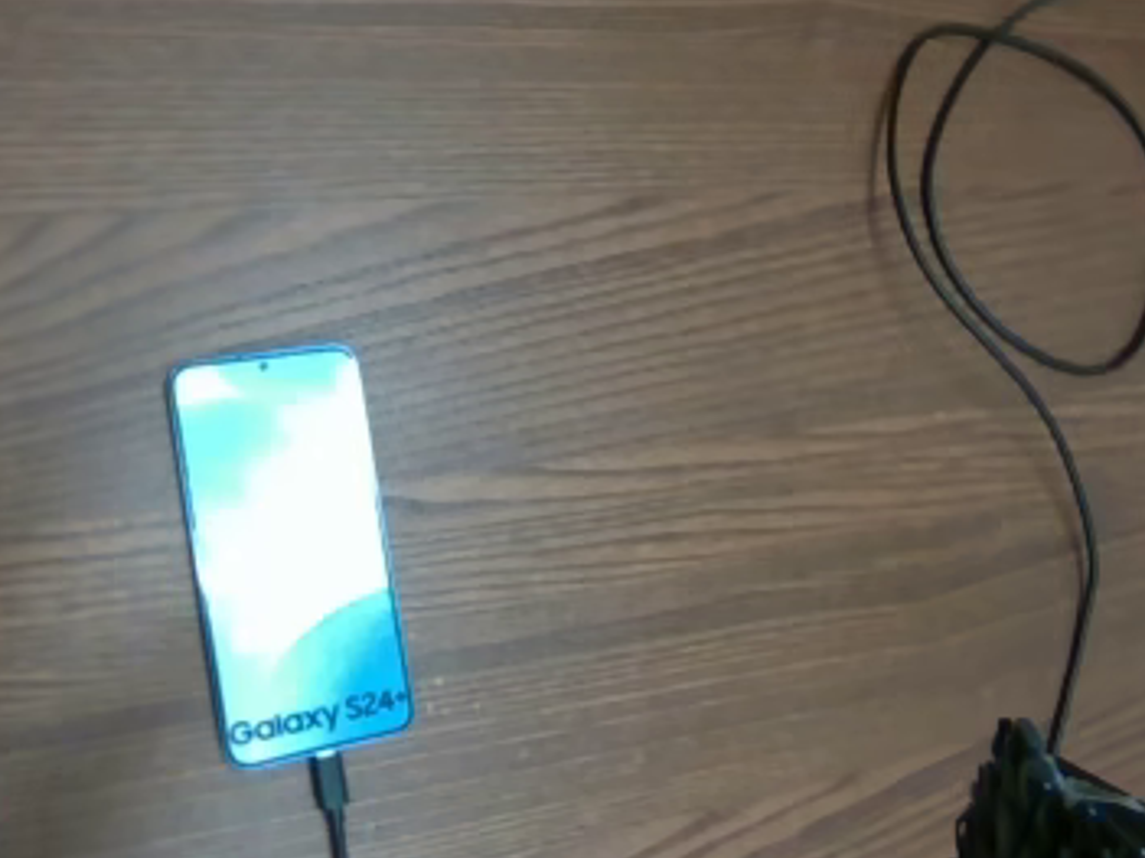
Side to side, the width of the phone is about 7.6 centimetres.
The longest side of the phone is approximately 15.7 centimetres.
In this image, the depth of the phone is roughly 42.3 centimetres.
